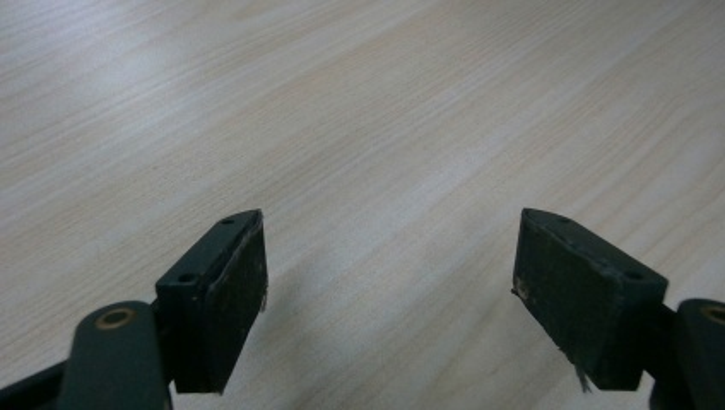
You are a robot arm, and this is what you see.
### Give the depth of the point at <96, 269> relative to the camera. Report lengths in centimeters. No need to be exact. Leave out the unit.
11

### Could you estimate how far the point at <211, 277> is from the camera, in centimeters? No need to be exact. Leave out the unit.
7

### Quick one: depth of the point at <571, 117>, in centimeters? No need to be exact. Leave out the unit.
15

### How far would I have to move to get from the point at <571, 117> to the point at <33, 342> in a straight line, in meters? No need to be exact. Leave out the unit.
0.20

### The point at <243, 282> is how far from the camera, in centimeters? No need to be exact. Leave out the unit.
8

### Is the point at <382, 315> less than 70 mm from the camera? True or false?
False.

